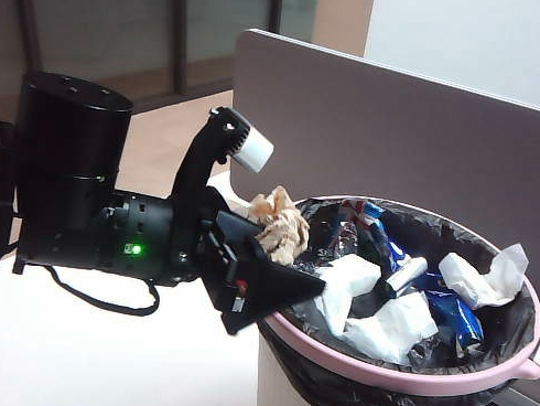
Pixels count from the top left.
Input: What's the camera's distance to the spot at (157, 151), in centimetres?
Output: 307.6 cm
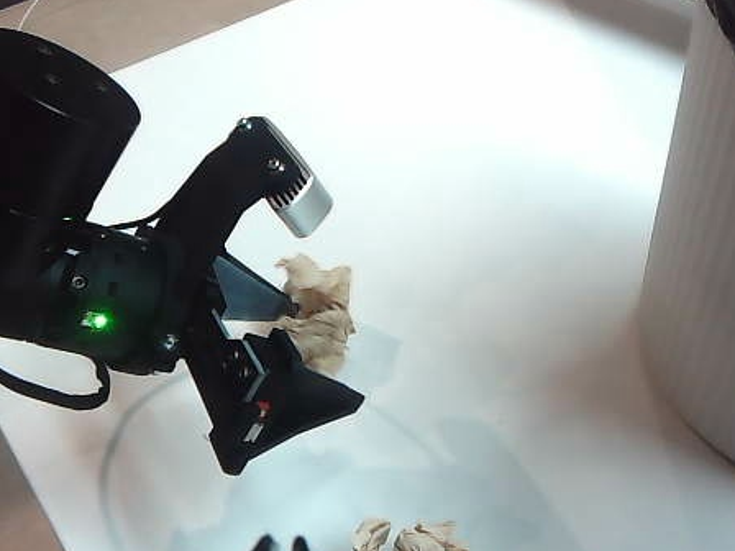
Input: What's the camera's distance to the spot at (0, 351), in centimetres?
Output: 46.0 cm
